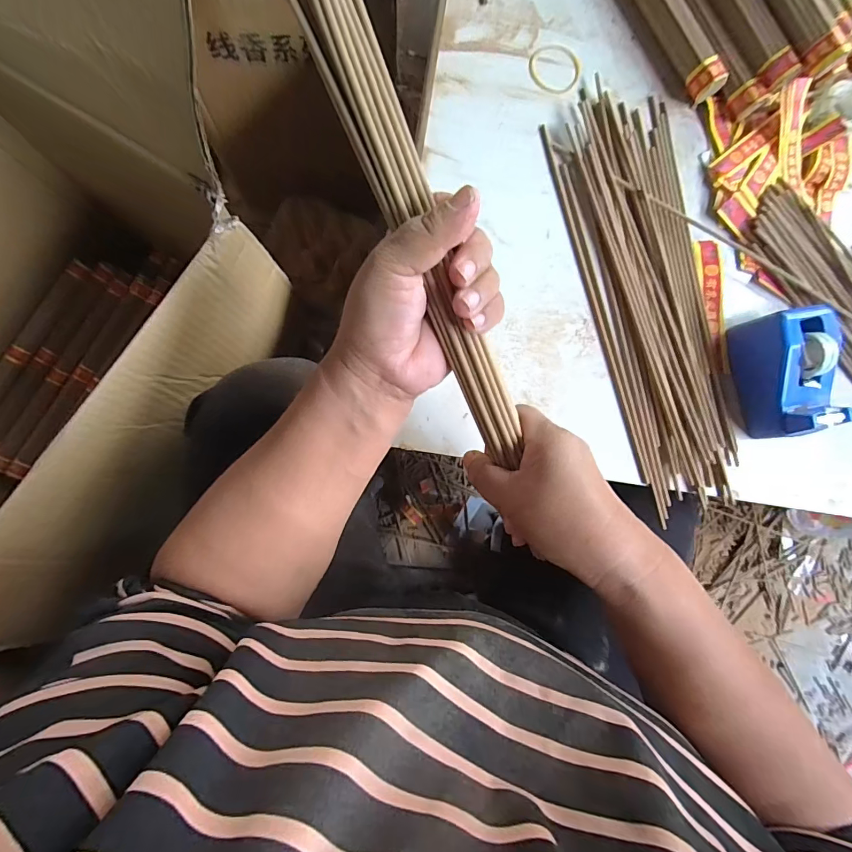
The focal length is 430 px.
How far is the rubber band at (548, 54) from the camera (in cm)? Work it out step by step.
Endpoints: (527, 69), (581, 69)
Actual span ≈ 4.8 cm
Span in pixels = 581 - 527 = 54 px
Depth = focal length · actual span / span in pixels = 430 · 4.8 / 54 = 38.2 cm
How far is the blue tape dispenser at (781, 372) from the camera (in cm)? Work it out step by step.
Endpoints: (780, 311), (798, 435)
Actual span ≈ 10.3 cm
Span in pixels = √((798 - 780)² + (435 - 311)²) = 125 px
Depth = focal length · actual span / span in pixels = 430 · 10.3 / 125 = 35.4 cm
